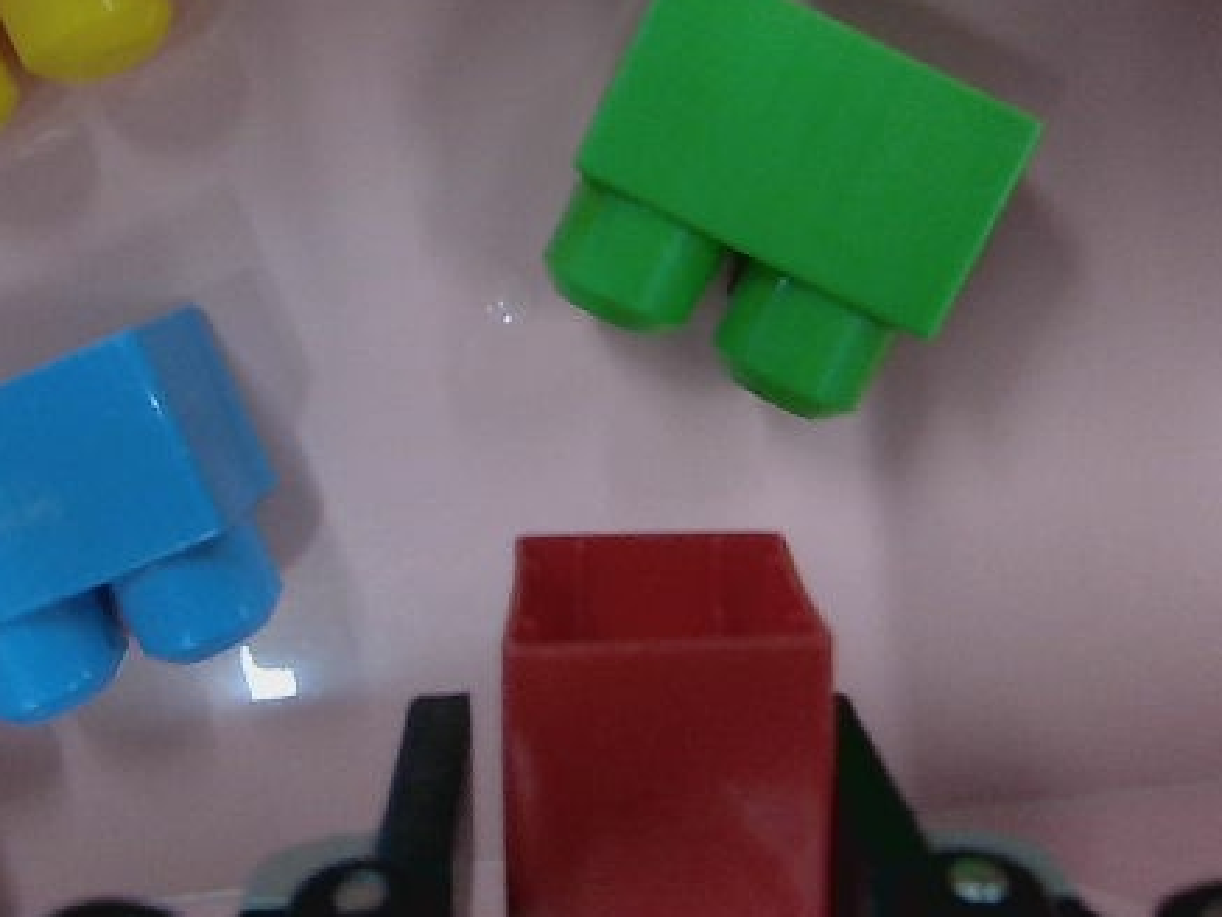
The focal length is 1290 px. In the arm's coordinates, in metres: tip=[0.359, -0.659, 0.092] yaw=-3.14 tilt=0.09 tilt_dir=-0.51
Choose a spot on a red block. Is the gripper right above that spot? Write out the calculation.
Red block: at (672, 733)
Spot straight below the gripper: (630, 779)
Error right in the picture ≈ 0.005 m
Error up in the picture ≈ 0.018 m
Picture right, in the arm's axes = (cos(yaw), sin(yaw)) = (cos(-3.14), sin(-3.14)) = (-1.000, -0.002)
Picture up, in the arm's axes = (-sin(yaw), cos(yaw)) = (0.002, -1.000)
Move = error right × picture right + error up × picture up = 0.005 × (-1.000, -0.002) + 0.018 × (0.002, -1.000) = (-0.005, -0.018) m
Target = tip + move = (0.359, -0.659) + (-0.005, -0.018) = (0.354, -0.677) m
Distance to move = √((-0.005)² + (-0.018)²) = 0.019 m
Lined up (within 0.02 m)? 0.019 < 0.02, so yes
